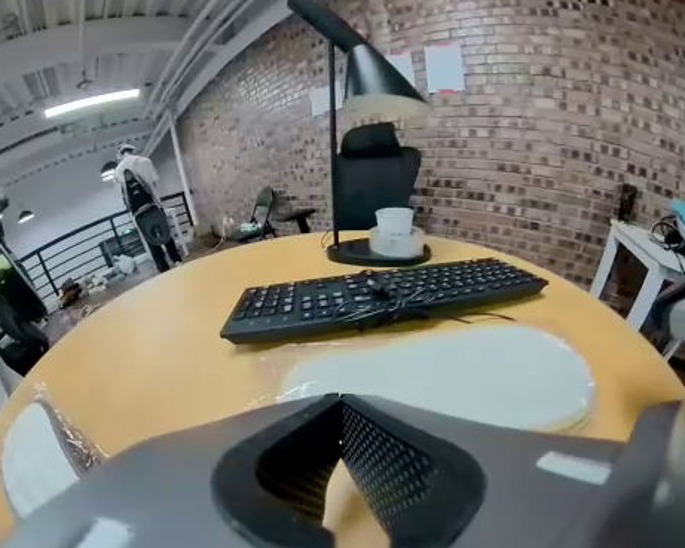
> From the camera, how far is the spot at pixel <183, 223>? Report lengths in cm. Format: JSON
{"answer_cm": 399.5}
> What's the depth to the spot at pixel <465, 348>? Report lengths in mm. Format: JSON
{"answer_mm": 178}
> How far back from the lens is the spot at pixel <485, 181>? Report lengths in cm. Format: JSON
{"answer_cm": 117.7}
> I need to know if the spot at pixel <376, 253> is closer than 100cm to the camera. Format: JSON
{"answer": true}
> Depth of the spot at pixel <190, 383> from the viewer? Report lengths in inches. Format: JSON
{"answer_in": 7.8}
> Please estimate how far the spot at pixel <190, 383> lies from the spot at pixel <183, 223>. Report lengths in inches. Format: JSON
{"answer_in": 198.1}
